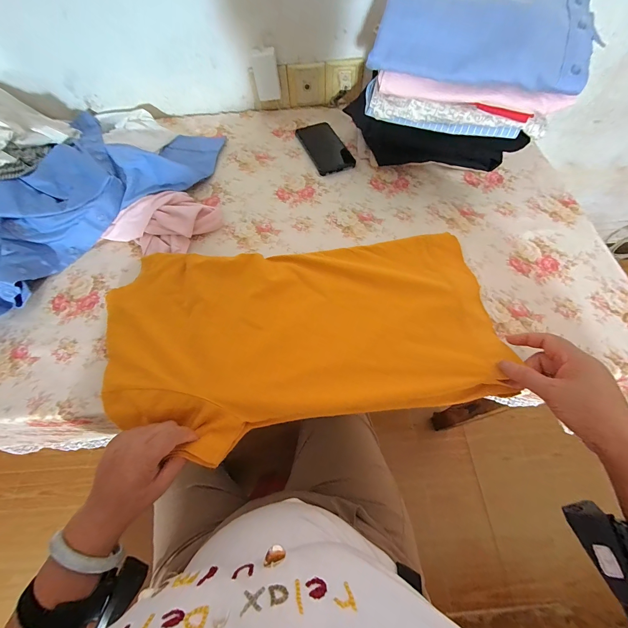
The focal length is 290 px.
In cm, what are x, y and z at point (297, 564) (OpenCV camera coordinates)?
(-1.4, 21.0, 24.2)

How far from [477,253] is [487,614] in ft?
3.489

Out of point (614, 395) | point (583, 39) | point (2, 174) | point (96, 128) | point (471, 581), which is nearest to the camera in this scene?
point (614, 395)

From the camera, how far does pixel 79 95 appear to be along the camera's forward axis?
2.162 feet

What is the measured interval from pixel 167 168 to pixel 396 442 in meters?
1.120

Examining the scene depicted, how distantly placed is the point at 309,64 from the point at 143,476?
82.5 cm

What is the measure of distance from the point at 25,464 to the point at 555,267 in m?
1.704

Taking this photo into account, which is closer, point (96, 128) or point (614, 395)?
point (614, 395)

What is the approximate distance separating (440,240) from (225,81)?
2.033ft

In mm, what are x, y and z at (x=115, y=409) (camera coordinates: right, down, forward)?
(-264, 128, 385)

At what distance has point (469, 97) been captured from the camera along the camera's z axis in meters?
0.432

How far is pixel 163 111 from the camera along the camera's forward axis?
70.9cm

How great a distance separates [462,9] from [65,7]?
0.771 m

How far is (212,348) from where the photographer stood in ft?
1.371

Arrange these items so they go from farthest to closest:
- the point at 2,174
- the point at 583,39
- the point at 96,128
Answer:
the point at 96,128 > the point at 2,174 > the point at 583,39

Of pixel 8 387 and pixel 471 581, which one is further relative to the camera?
pixel 471 581

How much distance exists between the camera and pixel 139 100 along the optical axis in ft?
2.279

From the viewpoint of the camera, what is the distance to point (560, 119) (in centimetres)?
81.4

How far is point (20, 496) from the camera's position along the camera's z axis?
105.7cm

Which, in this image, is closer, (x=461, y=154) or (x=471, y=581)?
(x=461, y=154)

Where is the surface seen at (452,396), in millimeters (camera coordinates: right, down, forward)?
(178, 106, 371)

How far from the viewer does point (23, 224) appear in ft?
1.574

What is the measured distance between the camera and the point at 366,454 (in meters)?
0.581
